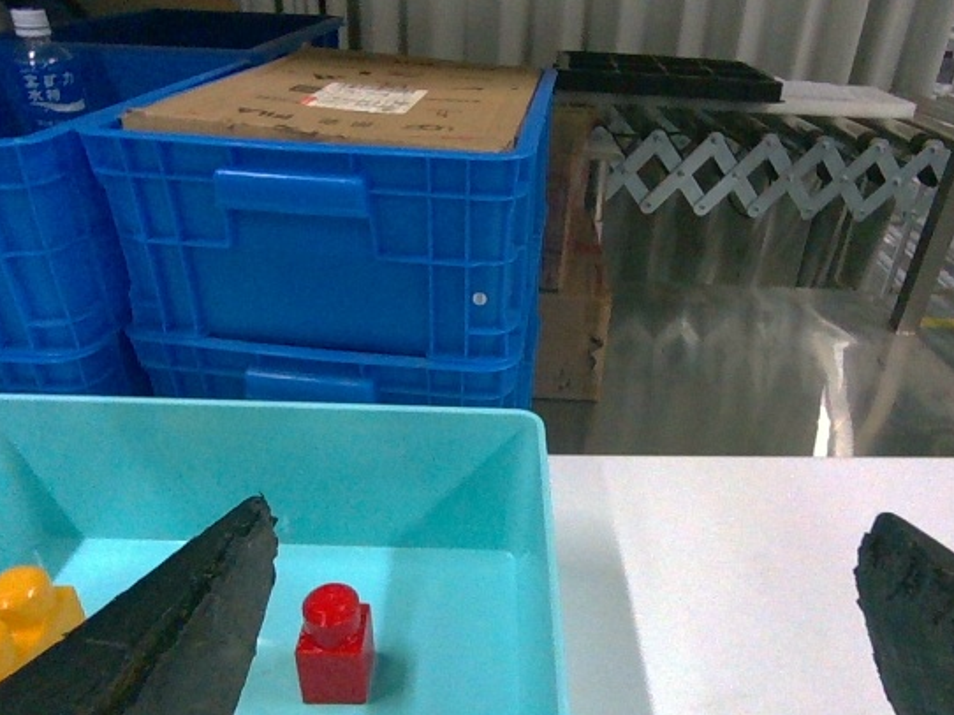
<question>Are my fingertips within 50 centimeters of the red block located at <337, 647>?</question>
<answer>Yes.</answer>
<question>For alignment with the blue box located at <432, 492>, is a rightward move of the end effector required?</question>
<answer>No.</answer>
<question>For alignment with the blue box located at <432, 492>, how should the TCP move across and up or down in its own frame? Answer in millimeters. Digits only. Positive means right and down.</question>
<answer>[-55, 203]</answer>
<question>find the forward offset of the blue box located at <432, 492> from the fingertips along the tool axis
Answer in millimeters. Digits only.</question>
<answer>246</answer>
